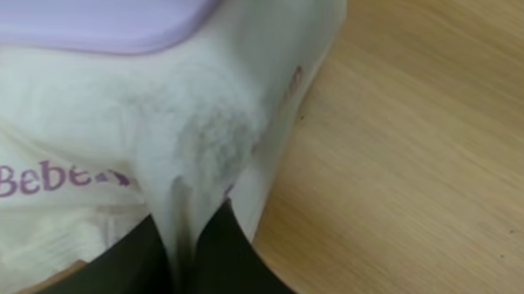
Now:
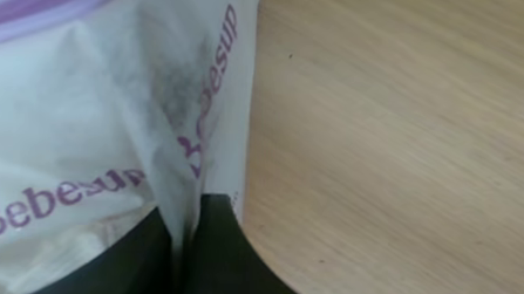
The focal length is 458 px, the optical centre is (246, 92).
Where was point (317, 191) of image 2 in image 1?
[324, 255]
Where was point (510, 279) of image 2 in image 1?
out of view
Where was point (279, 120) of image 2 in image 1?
[290, 181]
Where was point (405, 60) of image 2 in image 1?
[413, 127]
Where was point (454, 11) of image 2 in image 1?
[461, 81]
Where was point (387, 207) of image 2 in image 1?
[392, 275]
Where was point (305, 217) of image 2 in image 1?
[311, 281]
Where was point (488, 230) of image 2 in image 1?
out of view
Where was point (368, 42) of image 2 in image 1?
[378, 108]
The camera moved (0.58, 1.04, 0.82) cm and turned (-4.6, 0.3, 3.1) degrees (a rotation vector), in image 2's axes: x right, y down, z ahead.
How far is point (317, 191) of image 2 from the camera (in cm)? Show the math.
Match in image 1: (324, 255)
Lens distortion: small
Corrected for the turn = (324, 255) rotated by (4.6, -0.3, -3.1) degrees = (327, 210)
Disparity in y = 210 - 191 = 19 px
Pixels from centre = 210 - 92 = 118 px
Depth = (focal length * move down - pixels from centre * move ahead) / disparity = (458 * 1.04 - 118 * 0.82) / 19 = (476.32 - 96.76) / 19 = 379.56 / 19 = 20.0 cm
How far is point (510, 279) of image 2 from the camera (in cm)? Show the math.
Match in image 1: out of view, so can't triangulate
Depth by eye ~ 18.3 cm
